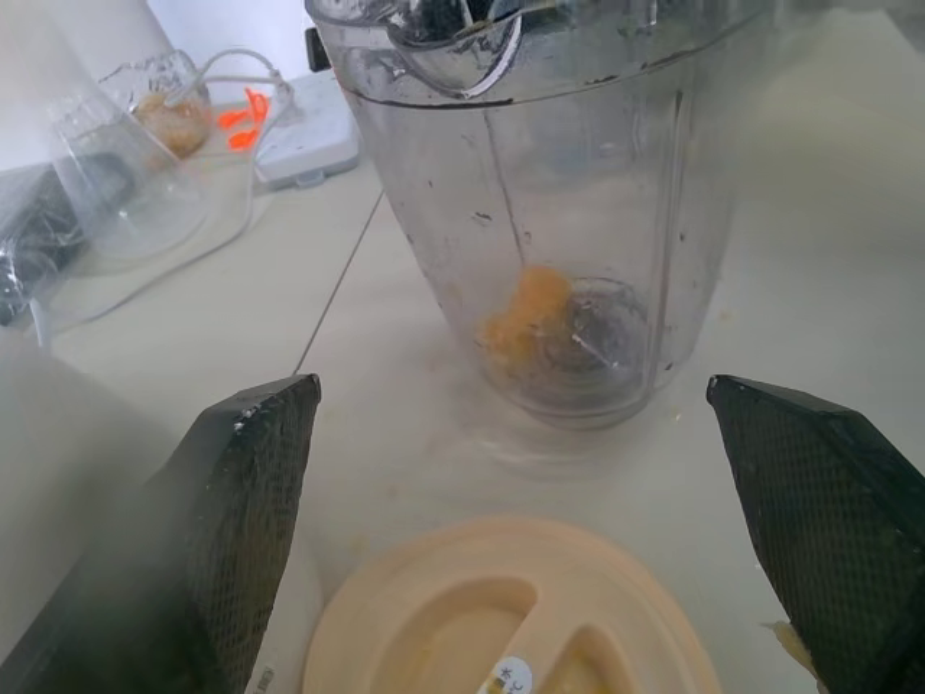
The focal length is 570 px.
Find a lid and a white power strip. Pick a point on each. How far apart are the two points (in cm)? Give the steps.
Lid: pixel (493, 606), depth ≈ 18.8 cm
White power strip: pixel (312, 145), depth ≈ 45.5 cm
Difference across the image ≈ 28.1 cm
Depth difference = 45.5 − 18.8 = 26.7 cm
Straight-line distance = √(difference across the image² + depth difference²) = √(28.1² + 26.7²) = 38.8 cm
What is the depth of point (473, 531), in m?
0.206
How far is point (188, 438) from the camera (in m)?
0.068
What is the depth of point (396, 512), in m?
0.239
